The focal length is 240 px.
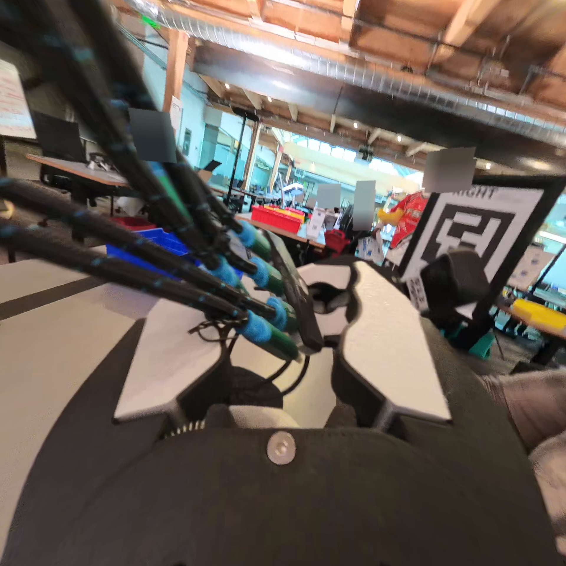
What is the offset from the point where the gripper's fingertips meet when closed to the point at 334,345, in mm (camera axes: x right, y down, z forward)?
(48, 69, 80)

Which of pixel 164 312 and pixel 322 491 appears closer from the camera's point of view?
pixel 322 491

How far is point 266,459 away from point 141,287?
0.05 m

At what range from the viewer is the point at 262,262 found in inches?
5.37

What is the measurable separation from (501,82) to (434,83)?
3.470 feet

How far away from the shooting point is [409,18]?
2986mm

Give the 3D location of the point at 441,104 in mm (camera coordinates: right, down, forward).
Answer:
(2096, -2361, 3136)

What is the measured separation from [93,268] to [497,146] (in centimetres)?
523.8

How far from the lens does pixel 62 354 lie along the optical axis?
36.1 cm

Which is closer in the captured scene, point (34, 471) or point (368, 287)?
point (34, 471)

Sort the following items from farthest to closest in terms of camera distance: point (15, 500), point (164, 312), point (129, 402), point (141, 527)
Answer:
1. point (15, 500)
2. point (164, 312)
3. point (129, 402)
4. point (141, 527)

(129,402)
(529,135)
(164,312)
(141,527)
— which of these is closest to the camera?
(141,527)

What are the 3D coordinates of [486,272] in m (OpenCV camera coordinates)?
(0.438, -0.023, 0.510)

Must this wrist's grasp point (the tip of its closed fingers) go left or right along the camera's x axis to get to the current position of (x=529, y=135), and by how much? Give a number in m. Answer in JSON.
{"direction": "right", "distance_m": 3.225}

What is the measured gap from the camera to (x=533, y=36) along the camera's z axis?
271.7 cm

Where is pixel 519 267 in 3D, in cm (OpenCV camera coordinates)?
(254.8, -17.0, 256.0)

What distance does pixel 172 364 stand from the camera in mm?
71

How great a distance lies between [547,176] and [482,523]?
2.117 ft

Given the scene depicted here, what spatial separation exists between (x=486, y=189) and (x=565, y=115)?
14.637ft

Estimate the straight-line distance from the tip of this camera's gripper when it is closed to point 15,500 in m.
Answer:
0.32

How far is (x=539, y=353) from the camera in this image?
2.06 metres

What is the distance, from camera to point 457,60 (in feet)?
10.32

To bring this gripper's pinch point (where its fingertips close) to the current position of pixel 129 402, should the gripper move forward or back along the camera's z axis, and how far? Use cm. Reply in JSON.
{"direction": "back", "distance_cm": 8.2}

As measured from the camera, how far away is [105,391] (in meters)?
0.06

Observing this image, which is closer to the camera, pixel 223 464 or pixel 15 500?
pixel 223 464

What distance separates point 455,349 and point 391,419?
338.1 cm

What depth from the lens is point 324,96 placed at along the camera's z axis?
12.170 feet
